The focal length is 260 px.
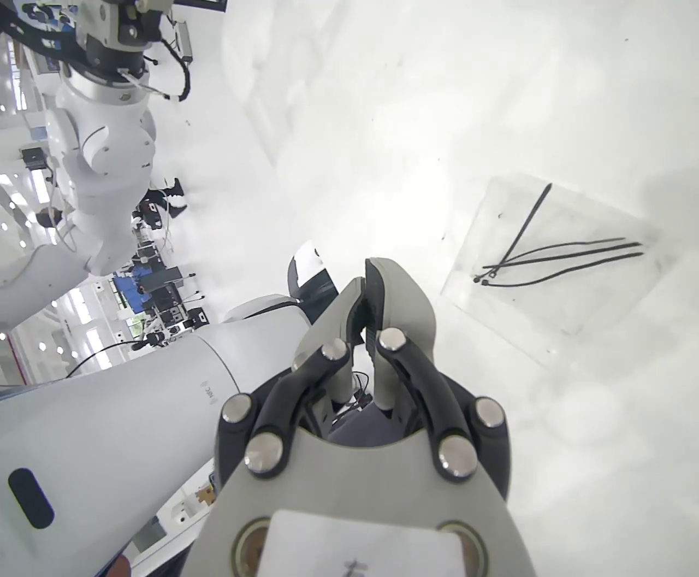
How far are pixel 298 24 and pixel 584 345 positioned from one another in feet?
1.259

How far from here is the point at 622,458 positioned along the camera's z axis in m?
0.175

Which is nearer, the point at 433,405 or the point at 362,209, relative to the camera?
the point at 433,405

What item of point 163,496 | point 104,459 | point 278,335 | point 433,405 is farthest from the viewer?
point 278,335

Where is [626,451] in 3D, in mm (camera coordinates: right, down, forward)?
(189, 127, 172)

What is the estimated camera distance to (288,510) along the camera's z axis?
0.053m

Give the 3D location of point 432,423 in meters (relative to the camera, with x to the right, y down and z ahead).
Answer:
(0.018, 0.038, 0.065)

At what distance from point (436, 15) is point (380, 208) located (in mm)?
147

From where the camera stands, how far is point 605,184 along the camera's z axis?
0.456ft

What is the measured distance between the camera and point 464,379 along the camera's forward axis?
0.258 meters

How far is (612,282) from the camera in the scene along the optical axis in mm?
151

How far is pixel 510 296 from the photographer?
198 millimetres

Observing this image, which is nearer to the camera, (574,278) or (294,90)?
(574,278)

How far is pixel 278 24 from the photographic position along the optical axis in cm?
27.5

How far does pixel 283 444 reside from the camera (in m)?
0.059

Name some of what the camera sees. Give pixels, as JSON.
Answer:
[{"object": "zip ties", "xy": [568, 255]}]

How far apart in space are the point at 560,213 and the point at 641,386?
12.2 centimetres

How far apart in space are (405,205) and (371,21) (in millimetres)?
150
